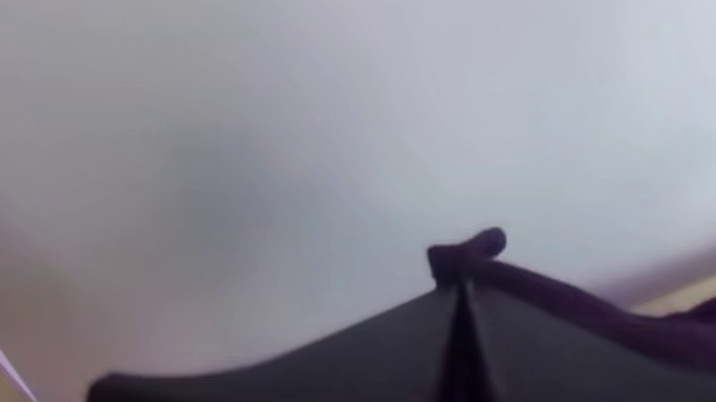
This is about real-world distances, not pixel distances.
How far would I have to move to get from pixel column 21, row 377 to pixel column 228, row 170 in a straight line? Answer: 57.5 cm.
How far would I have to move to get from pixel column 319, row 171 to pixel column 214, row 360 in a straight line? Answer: 34.2 cm.
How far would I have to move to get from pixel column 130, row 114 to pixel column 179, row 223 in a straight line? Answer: 14.0 cm.
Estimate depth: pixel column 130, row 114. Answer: 52.3 cm.
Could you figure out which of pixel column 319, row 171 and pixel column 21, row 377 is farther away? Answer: Pixel column 21, row 377.
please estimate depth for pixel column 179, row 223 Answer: 60.2 cm.
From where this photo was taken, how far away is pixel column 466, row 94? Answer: 54.8 cm.
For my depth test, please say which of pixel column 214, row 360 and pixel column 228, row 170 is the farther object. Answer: Pixel column 214, row 360.
